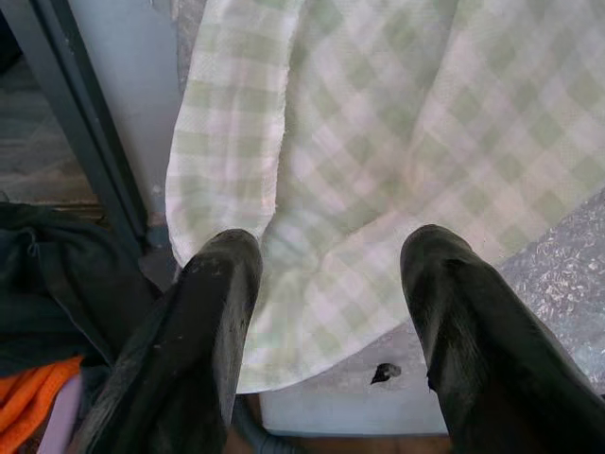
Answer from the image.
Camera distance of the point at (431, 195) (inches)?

The z-distance from the camera to the point at (431, 195) is 7.1 in.

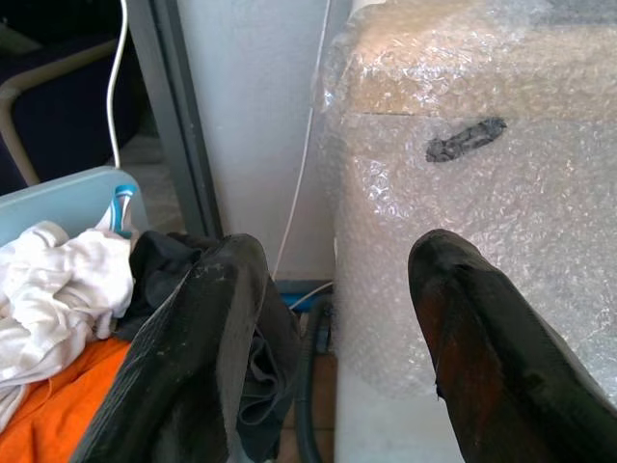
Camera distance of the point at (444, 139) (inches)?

The z-distance from the camera to the point at (444, 139) is 10.8 in.

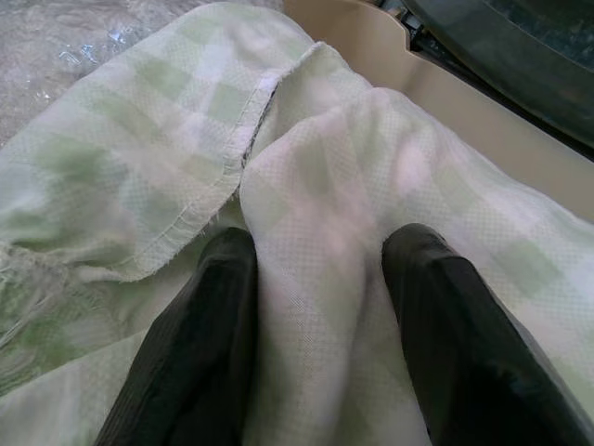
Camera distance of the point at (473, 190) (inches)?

The z-distance from the camera to the point at (473, 190) is 4.3 in.

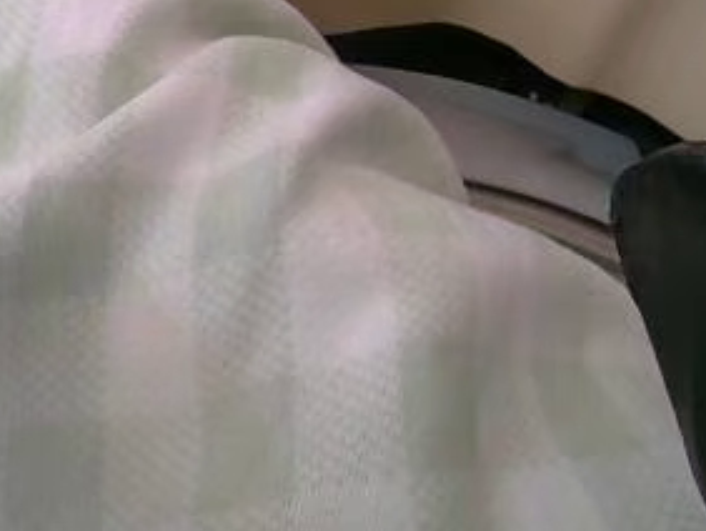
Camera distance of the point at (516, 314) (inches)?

The z-distance from the camera to the point at (516, 314) is 4.9 in.

